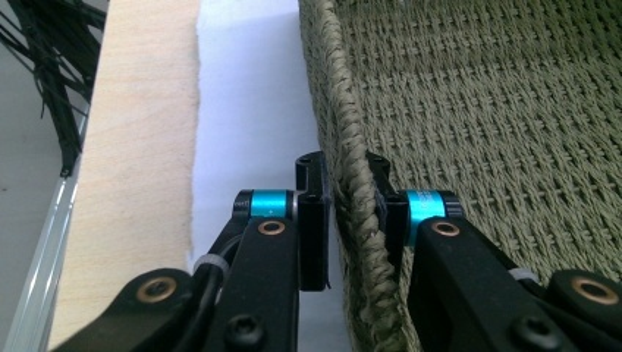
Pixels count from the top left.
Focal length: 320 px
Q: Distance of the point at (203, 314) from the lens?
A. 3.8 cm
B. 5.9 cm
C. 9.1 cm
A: B
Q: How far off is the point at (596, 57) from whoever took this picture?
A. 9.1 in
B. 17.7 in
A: A
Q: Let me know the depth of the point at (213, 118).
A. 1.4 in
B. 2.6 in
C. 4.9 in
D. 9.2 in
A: D
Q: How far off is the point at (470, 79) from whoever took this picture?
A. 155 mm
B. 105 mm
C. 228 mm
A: C
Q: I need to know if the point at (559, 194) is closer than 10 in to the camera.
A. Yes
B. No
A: A
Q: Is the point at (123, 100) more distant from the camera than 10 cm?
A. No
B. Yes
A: B
